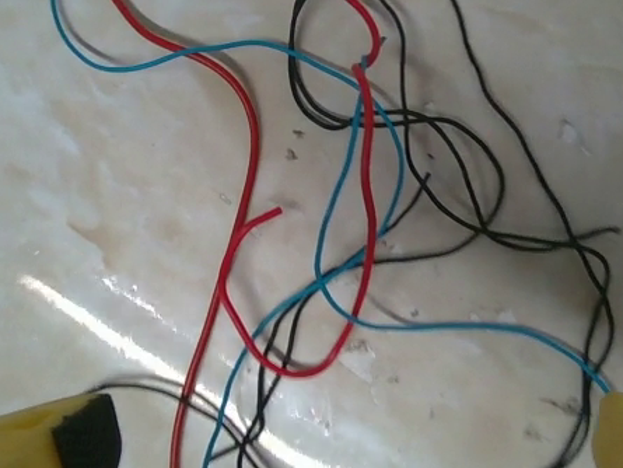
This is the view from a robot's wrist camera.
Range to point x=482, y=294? roughly 20.2 cm
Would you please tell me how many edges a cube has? Twelve edges
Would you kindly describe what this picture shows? Red, blue and black wires lie loosely tangled on a pale surface, with yellow and black gripper parts at the lower corners.
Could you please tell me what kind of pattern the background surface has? It has a soft, mottled, marble-like pattern.
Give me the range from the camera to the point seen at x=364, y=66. roughly 19.4 cm
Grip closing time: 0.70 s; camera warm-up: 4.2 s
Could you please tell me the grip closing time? 0.70 s
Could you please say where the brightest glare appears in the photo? A bright streak of reflected light runs diagonally across the lower left.
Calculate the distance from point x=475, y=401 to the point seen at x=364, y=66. roughly 13.0 cm
